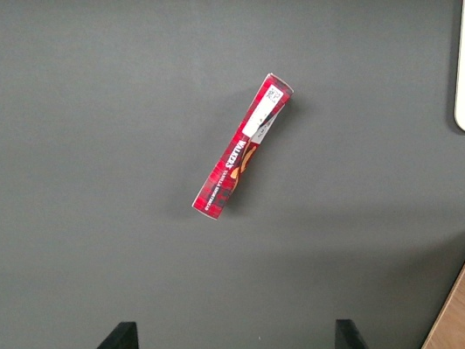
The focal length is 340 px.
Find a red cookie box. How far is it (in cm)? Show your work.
Location: (241, 147)
Edges: (204, 214), (282, 80)
Apparent size = sqrt((282 - 204)^2 + (214 - 80)^2) = 155 px
Physical size ≈ 21.1 cm
Depth = focal length * physical size / apparent size = 340 * 21.1 / 155 = 46.3 cm
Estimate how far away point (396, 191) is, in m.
0.570
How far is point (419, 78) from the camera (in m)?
0.525
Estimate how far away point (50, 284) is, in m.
0.630
